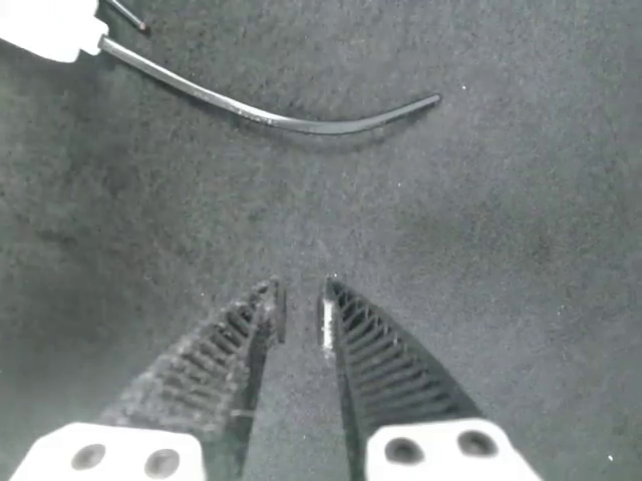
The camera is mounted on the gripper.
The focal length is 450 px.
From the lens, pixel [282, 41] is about 16.9 centimeters away.
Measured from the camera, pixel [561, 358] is 19.8 centimeters away.
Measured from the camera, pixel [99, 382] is 19.8 centimeters away.
